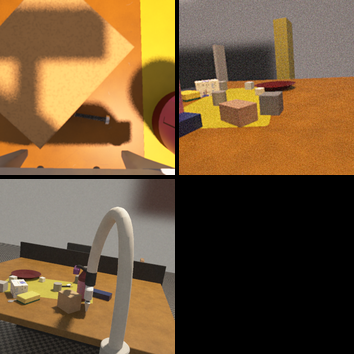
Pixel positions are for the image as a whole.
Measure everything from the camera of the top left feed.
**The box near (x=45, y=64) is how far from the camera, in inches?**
around 3 in

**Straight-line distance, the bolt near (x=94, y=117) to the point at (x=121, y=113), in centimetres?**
around 3 cm

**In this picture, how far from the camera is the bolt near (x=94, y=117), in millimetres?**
around 150 mm

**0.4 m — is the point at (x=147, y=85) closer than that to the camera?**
yep

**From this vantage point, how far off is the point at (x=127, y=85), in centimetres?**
around 16 cm

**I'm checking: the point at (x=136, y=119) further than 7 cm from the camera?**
yep

